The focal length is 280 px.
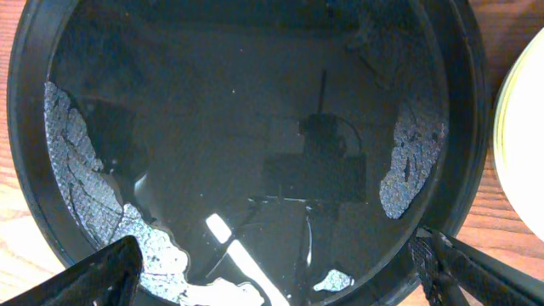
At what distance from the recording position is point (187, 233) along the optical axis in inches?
9.05

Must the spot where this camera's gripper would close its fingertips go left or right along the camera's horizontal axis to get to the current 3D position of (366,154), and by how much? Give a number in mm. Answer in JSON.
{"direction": "right", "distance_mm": 71}

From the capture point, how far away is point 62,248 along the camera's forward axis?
0.769 ft

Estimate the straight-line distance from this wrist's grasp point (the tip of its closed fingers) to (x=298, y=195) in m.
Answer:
0.119

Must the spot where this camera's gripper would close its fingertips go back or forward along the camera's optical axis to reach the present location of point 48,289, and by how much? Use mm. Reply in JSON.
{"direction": "back", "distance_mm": 33}

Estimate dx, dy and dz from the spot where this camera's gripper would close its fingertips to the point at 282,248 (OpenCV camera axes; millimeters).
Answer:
(11, 42, 123)

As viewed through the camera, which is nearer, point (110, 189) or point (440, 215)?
point (440, 215)

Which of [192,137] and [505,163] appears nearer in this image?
[505,163]

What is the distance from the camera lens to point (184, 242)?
23.1 cm

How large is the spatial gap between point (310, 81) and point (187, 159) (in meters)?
0.115

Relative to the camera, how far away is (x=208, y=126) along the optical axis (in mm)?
219

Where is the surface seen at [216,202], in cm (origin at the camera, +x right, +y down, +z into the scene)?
(-4.3, 4.1, 22.3)

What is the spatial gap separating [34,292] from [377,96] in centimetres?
20.1

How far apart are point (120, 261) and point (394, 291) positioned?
0.603ft

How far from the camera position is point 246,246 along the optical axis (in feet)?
0.729

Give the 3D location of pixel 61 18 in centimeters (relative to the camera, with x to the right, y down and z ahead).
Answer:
(-17.3, -11.1, 22.7)

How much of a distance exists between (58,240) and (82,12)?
0.195m

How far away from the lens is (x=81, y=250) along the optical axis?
0.788ft

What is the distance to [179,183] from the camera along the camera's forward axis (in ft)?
0.746

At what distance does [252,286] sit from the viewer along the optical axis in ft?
0.736

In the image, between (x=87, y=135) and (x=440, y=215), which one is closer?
(x=440, y=215)

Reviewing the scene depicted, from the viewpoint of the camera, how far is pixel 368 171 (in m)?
0.202

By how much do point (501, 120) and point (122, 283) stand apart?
8.53 inches

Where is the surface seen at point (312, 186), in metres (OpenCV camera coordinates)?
(0.032, 0.026, 0.210)

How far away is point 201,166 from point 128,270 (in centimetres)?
13.8
